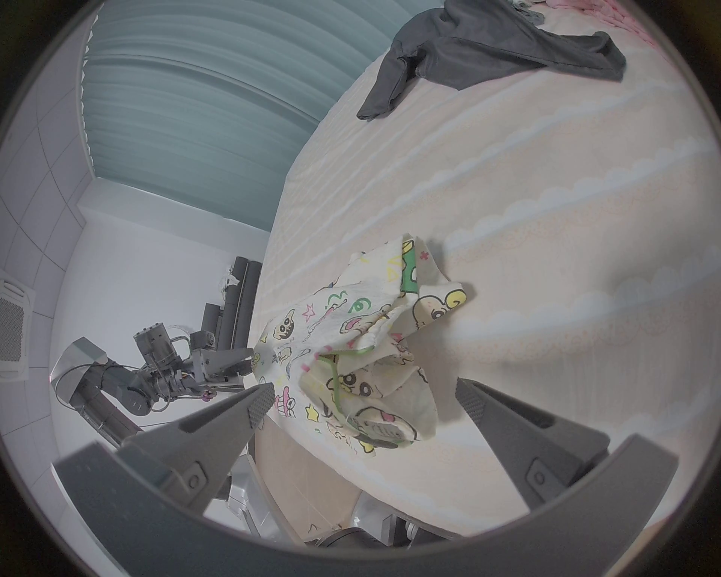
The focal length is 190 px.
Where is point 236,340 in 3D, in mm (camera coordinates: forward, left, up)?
(1921, 1395, -585)

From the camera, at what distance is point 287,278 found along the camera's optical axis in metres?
0.524

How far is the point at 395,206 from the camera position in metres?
0.236

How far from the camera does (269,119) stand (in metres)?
1.124

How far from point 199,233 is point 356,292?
271.9 centimetres

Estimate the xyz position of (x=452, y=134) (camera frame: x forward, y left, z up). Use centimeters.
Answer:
(18.1, -11.1, 18.5)

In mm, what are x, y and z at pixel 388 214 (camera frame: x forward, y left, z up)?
(243, -37, 97)

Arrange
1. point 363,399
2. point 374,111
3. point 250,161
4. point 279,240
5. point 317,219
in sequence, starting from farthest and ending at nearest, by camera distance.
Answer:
point 250,161, point 279,240, point 317,219, point 374,111, point 363,399

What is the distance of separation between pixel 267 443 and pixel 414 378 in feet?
8.730

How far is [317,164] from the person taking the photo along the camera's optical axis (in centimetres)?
62.4

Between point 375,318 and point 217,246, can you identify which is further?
point 217,246

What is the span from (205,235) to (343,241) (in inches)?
101.12

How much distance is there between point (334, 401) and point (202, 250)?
2.716 meters

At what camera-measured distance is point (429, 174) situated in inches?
7.91

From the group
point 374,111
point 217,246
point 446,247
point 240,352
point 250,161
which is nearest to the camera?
point 446,247

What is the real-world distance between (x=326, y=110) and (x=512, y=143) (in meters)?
1.594

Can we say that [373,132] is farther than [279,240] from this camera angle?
No

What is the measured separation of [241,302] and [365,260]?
2.359 meters

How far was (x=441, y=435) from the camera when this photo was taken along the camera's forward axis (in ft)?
0.406

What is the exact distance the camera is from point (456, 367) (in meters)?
0.134

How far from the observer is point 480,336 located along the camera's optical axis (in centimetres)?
12.6

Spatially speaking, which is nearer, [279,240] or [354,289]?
[354,289]

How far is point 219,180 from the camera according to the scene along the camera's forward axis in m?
1.606
